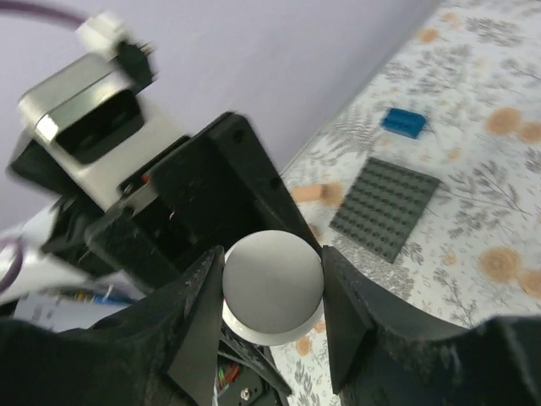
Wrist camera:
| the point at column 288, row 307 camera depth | 110 mm |
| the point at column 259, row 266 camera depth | 122 mm |
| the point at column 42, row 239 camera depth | 314 mm |
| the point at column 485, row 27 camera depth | 518 mm |
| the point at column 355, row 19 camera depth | 657 mm |
